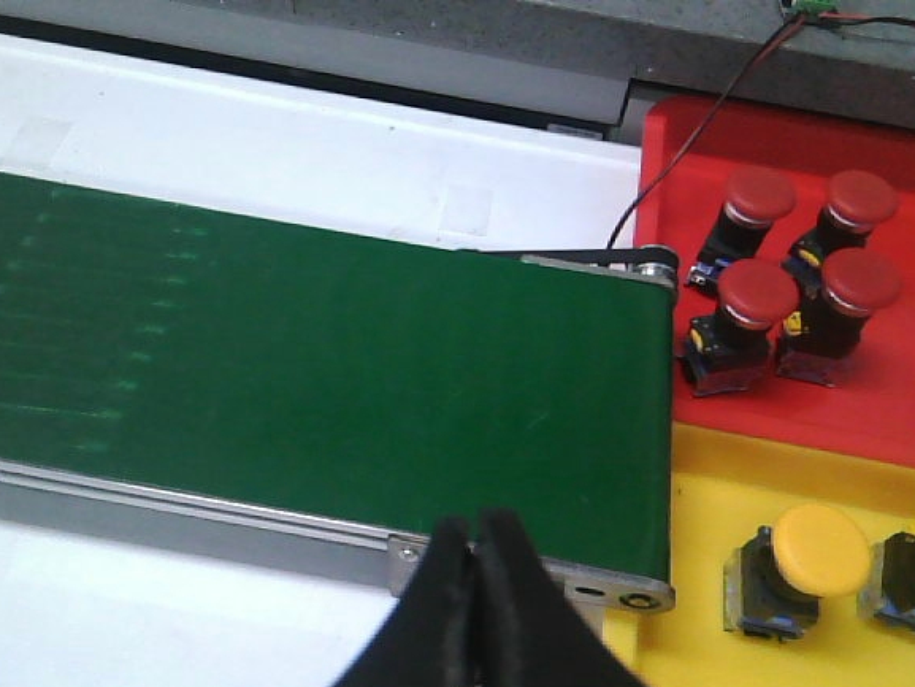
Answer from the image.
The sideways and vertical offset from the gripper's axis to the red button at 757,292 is 13.1 cm to the right and 2.8 cm down.
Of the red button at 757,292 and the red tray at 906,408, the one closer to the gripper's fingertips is the red button.
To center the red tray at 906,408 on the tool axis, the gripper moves 23.4 cm to the right and 10.4 cm down.
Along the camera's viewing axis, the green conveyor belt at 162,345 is 34.2 cm out.
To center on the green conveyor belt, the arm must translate left.
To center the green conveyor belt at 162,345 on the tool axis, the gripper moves 13.8 cm to the left and 4.2 cm down.
